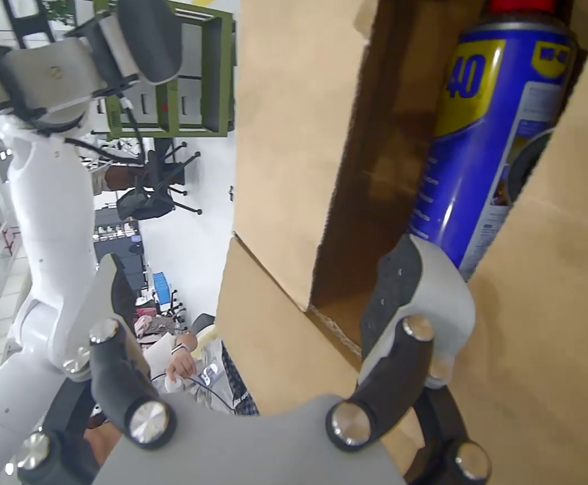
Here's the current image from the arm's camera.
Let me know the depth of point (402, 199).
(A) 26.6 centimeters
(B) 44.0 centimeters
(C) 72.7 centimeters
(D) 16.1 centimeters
(A) 26.6 centimeters
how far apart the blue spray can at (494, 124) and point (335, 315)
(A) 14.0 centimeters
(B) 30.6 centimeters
(A) 14.0 centimeters
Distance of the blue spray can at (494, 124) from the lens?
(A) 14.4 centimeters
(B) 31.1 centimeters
(A) 14.4 centimeters
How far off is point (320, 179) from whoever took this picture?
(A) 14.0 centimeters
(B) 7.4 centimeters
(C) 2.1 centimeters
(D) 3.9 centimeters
(A) 14.0 centimeters
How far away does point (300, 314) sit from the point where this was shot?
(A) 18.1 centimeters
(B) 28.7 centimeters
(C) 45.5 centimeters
(A) 18.1 centimeters
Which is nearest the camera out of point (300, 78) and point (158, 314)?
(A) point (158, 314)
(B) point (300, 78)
(B) point (300, 78)
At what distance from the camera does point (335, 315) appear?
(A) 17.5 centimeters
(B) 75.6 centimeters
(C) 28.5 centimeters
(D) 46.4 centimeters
(A) 17.5 centimeters
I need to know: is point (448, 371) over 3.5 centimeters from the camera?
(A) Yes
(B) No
(A) Yes
